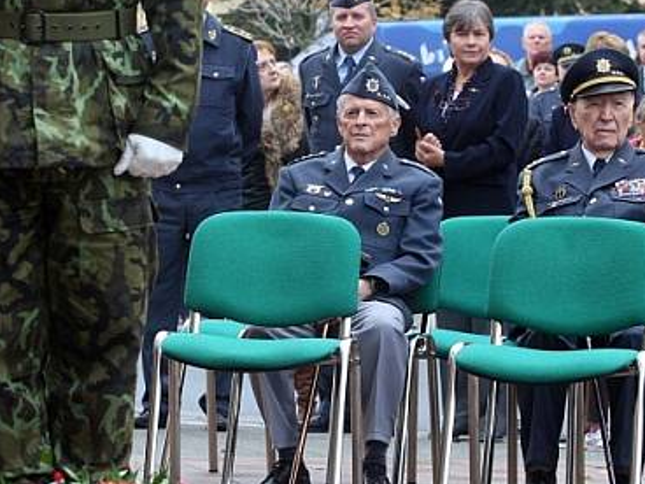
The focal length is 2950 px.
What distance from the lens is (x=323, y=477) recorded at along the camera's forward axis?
11620 millimetres

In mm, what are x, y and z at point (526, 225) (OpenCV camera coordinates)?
(738, -60, 10651)

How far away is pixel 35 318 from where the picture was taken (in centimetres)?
699

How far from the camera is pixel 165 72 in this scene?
6.87 m

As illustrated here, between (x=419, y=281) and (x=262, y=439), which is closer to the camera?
(x=419, y=281)

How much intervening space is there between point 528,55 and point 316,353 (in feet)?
29.2

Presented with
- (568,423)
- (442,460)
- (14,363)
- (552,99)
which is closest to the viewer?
(14,363)

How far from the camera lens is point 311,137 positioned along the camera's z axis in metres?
14.4

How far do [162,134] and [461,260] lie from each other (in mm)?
5346

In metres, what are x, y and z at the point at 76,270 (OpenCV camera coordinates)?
(-0.58, 0.07, 6.92)

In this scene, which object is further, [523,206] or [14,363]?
[523,206]

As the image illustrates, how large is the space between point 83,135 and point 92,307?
1.38 feet

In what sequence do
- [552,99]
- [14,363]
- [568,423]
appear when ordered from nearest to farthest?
[14,363], [568,423], [552,99]

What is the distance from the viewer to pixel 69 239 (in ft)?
22.7

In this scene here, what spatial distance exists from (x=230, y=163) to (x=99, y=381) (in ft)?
23.0

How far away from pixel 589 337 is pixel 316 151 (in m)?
4.01

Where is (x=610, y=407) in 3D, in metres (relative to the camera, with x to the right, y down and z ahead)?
(1.03, 0.59, 10.59)

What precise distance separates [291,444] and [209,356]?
58 centimetres

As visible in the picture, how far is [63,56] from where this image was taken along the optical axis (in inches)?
268

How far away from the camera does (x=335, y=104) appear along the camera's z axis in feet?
46.1

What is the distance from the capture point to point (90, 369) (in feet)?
23.0

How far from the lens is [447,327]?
13.6 m
